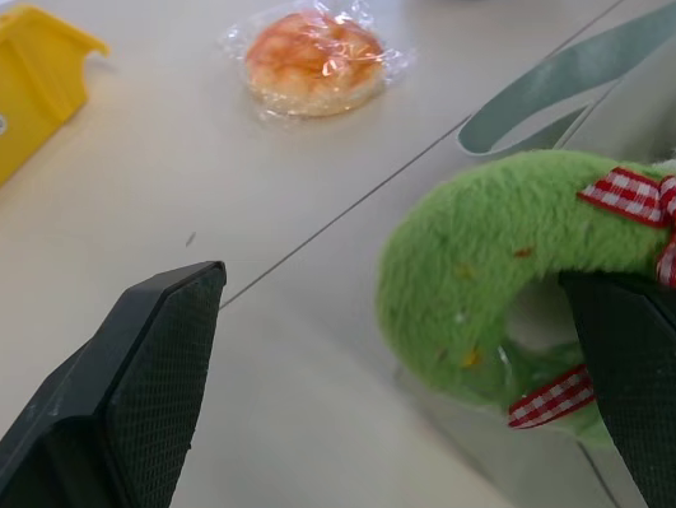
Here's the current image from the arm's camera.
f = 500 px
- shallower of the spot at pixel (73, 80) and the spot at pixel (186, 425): spot at pixel (186, 425)
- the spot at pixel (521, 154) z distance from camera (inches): 3.8
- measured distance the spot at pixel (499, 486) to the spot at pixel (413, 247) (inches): 5.9
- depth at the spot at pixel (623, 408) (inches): 3.1
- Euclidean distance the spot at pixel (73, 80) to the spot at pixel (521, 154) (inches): 13.1
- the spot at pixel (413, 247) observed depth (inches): 3.6
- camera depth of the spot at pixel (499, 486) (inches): 7.8
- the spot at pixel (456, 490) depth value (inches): 7.8
